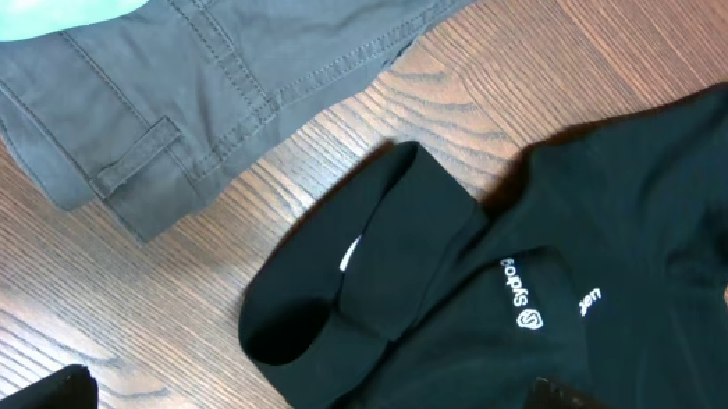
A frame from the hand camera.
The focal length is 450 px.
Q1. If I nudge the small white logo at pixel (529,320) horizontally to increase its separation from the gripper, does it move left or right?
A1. Right

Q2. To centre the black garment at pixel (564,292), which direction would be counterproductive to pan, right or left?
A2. Left

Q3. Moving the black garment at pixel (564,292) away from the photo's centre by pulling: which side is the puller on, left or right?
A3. Right

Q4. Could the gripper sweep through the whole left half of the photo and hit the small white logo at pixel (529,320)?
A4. No

